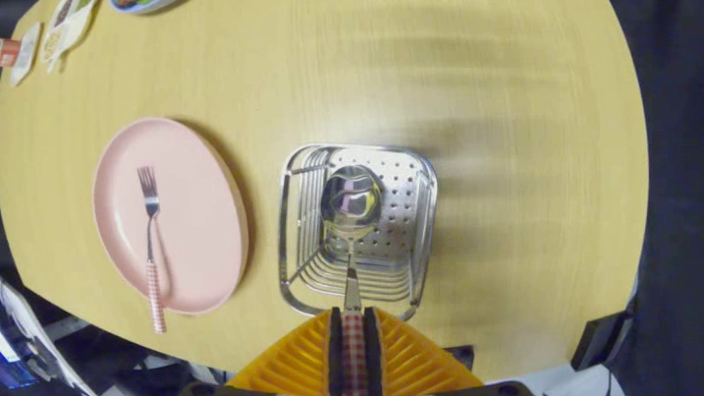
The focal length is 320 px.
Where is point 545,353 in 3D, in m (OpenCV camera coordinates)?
(0.192, 0.187, 0.237)

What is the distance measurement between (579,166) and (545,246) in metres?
0.08

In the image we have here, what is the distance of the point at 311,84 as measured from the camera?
239 mm

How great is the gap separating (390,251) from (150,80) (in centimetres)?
30.4

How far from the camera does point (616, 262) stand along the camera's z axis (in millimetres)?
217

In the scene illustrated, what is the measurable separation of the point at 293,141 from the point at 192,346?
0.29 m

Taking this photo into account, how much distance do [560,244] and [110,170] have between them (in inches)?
17.25

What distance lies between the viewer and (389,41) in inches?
8.86

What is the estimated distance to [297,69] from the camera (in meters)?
0.24

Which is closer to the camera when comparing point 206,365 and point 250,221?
point 250,221

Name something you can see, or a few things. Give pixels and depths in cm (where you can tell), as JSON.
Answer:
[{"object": "spoon", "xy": [353, 201]}, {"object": "pink plate", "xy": [196, 209], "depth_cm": 26.1}, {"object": "tabletop", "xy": [511, 110], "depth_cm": 22.0}, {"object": "fork", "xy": [150, 234], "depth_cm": 27.4}, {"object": "wire cutlery holder", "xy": [411, 228]}]

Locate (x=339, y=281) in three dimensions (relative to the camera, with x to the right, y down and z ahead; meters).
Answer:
(-0.011, 0.079, 0.253)

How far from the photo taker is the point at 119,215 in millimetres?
276

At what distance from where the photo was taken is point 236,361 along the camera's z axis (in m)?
0.29

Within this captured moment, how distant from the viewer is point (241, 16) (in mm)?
237

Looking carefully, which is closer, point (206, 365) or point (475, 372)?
point (475, 372)

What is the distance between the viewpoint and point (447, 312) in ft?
0.81

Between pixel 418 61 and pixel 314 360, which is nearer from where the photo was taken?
pixel 314 360
